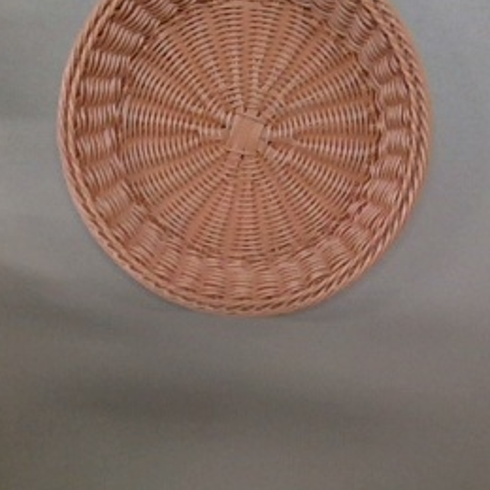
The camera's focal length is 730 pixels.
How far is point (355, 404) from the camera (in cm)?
69.7
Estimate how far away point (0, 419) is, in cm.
70.3
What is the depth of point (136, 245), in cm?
61.7
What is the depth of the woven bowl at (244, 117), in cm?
57.4
